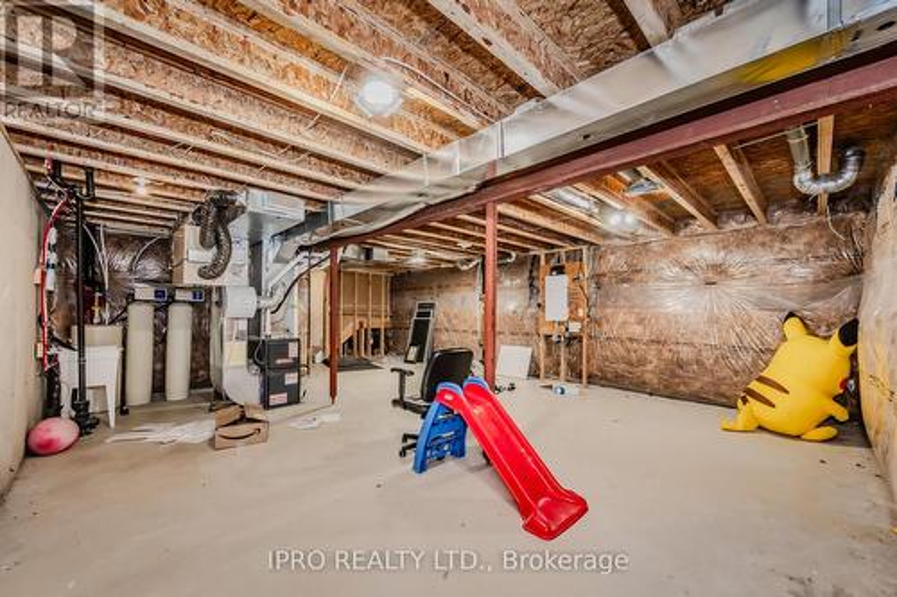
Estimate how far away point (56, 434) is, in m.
2.72
